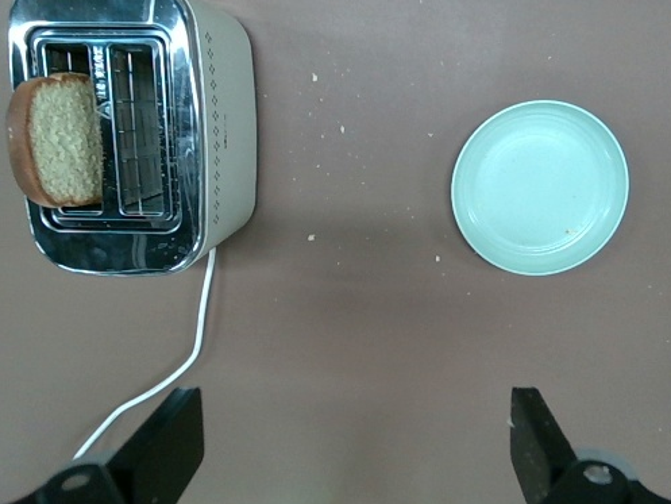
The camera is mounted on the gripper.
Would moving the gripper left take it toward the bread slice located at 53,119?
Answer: Yes.
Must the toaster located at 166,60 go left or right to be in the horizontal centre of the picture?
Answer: Right.
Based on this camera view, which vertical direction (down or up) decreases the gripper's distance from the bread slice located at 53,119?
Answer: Up.
